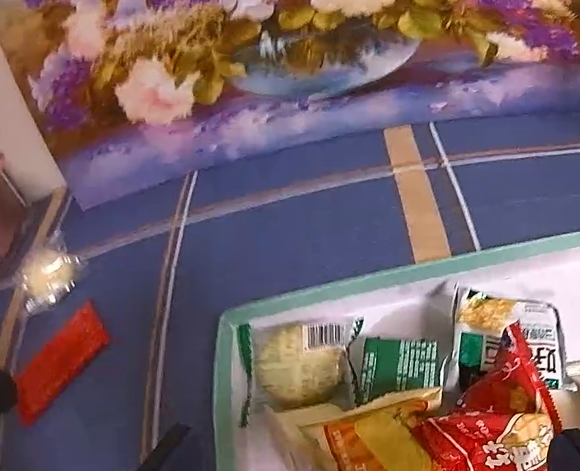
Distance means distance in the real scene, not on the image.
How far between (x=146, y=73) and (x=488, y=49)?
313 mm

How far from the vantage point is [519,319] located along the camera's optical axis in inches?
7.72

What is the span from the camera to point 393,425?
0.498ft

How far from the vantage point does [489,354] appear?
0.612ft

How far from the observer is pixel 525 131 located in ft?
1.101

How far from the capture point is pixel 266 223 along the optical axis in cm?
34.3

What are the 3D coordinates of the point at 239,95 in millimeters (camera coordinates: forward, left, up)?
(372, 51, 131)

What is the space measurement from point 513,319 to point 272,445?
0.156m

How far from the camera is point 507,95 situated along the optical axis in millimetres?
344

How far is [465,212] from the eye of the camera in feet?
0.956

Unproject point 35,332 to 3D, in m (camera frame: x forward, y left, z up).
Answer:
(0.357, 0.265, -0.083)

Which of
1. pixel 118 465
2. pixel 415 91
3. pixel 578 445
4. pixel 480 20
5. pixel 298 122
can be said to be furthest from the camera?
pixel 298 122

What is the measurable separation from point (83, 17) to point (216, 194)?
0.229 meters

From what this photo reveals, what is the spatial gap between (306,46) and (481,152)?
17.9 centimetres

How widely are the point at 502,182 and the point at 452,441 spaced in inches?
9.08

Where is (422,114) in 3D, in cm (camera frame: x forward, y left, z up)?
(36.9, -12.1, 11.9)

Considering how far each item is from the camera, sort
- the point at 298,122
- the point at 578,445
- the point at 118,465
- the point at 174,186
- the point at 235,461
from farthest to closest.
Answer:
the point at 174,186 > the point at 298,122 > the point at 118,465 > the point at 235,461 > the point at 578,445

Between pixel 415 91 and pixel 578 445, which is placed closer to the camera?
pixel 578 445

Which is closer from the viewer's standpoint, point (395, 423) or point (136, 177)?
point (395, 423)

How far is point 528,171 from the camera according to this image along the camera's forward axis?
0.302 m

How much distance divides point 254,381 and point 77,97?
0.337 metres

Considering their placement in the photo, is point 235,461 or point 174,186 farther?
point 174,186

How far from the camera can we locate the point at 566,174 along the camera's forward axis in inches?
11.37
